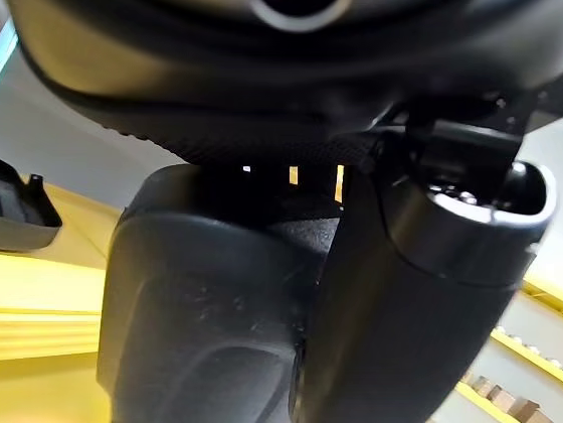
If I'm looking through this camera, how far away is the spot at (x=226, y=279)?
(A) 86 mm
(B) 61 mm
(A)
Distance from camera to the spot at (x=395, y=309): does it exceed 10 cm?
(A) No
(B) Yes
(A)
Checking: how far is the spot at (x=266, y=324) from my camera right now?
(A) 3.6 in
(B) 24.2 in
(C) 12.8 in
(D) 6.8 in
(A)
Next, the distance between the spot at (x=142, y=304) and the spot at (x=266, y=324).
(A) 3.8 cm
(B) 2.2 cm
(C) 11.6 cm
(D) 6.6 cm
(A)
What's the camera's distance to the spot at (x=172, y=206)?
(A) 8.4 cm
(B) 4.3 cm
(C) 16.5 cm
(A)
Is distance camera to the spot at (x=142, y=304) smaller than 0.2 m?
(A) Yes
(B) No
(A)
